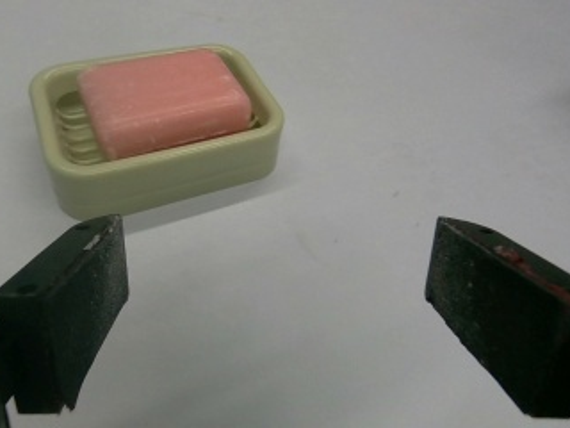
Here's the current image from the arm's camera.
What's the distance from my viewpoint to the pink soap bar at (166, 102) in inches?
Roughly 7.2 inches.
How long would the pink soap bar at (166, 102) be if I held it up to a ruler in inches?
Roughly 2.9 inches.
